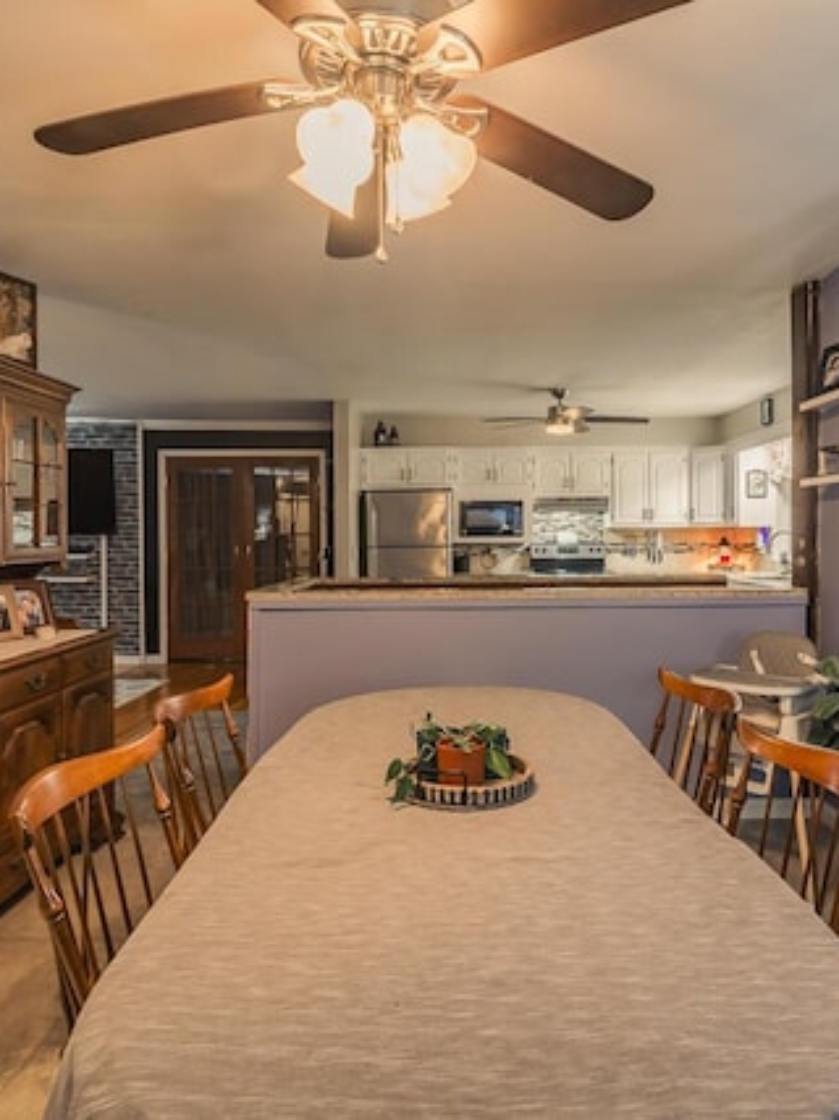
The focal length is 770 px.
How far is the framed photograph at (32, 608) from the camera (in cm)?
318.2
